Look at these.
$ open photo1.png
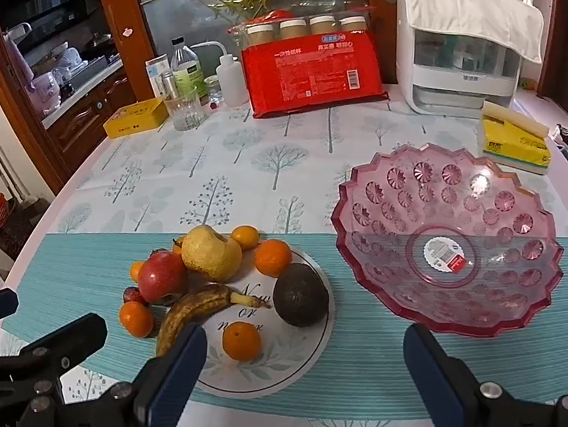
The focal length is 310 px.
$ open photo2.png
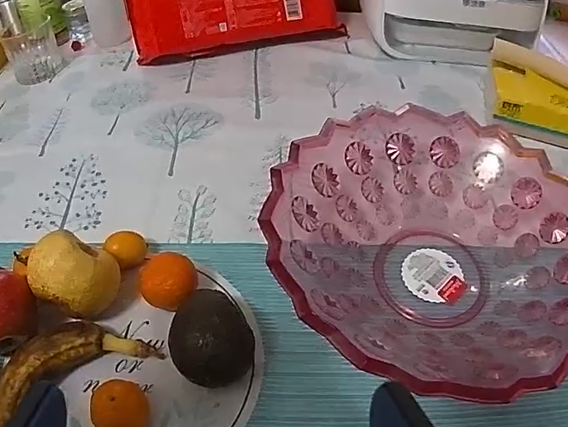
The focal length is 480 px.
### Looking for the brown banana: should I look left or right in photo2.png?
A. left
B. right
A

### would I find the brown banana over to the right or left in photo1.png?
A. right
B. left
B

